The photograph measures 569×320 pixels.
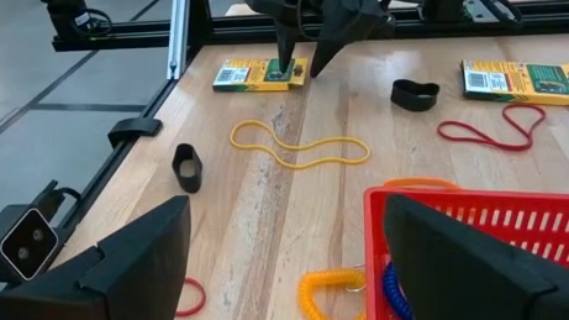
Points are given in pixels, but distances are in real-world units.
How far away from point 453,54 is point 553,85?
0.126m

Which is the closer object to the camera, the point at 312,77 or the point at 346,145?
the point at 346,145

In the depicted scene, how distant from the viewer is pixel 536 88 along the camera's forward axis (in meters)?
0.440

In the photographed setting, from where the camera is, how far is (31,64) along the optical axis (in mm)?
2681

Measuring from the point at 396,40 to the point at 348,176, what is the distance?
29.9 centimetres

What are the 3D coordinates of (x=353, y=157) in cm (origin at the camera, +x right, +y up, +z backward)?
(6.5, 0.3, -39.3)

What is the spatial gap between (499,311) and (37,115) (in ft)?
8.309

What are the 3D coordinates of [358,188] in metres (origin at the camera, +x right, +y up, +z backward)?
(0.064, -0.024, -0.361)

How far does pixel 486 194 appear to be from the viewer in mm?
268

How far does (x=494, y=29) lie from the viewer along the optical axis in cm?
56.1

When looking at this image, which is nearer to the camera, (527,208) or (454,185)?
(527,208)

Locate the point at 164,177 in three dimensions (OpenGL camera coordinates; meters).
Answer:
(-0.120, -0.017, -0.391)

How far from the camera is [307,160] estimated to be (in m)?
0.395

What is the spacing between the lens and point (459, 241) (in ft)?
0.263

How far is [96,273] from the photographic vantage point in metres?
0.062

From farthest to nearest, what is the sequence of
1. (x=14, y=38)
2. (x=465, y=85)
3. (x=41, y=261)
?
(x=14, y=38), (x=465, y=85), (x=41, y=261)

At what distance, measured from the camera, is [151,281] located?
7.5cm

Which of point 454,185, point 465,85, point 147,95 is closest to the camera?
point 454,185

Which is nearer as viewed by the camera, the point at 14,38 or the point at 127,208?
the point at 127,208

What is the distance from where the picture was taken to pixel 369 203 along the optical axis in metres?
0.266

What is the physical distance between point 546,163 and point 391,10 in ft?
1.113

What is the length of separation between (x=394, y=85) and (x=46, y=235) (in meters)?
0.373

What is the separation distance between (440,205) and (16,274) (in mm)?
307
